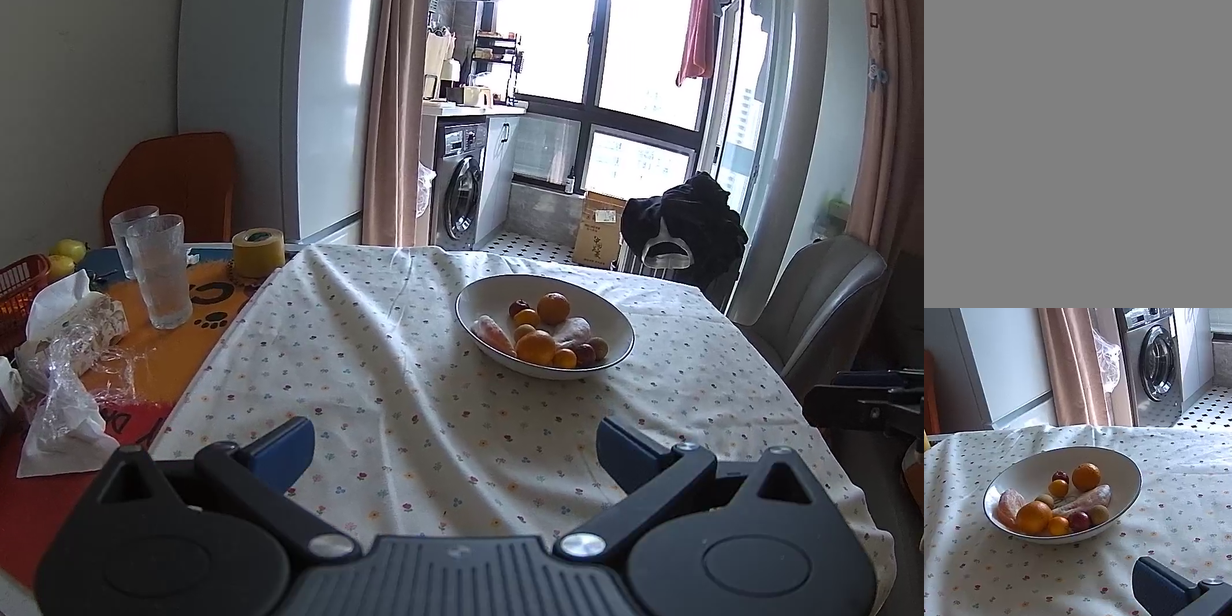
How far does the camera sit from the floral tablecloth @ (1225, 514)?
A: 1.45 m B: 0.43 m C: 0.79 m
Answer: B: 0.43 m
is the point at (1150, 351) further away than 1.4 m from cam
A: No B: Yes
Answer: B: Yes
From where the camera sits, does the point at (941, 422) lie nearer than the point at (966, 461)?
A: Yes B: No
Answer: B: No
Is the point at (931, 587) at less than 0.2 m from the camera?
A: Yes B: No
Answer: B: No
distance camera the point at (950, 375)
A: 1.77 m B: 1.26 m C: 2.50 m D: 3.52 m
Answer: B: 1.26 m
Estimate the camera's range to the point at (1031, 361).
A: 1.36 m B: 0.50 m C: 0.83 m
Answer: A: 1.36 m
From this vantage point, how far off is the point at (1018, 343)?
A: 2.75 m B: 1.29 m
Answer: B: 1.29 m
